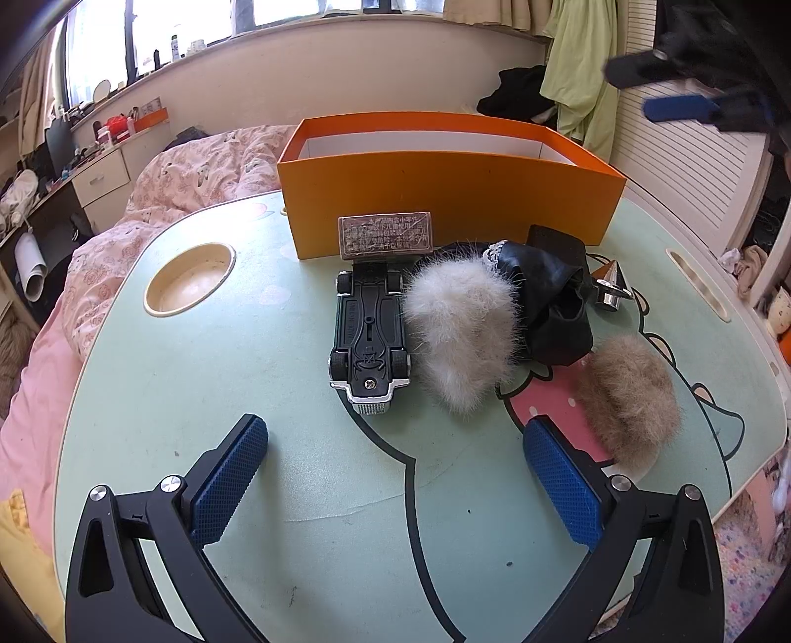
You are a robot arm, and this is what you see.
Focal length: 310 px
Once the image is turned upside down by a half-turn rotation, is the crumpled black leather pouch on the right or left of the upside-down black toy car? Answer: left
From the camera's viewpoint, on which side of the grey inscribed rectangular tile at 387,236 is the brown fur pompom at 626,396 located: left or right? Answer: right
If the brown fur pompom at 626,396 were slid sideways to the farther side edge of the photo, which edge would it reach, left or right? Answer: left
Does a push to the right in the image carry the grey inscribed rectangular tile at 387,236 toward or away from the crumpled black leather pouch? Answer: toward
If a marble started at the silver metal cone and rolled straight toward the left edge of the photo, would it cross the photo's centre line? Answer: yes
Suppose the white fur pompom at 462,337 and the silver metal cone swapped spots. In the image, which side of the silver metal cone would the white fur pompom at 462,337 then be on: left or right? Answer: right
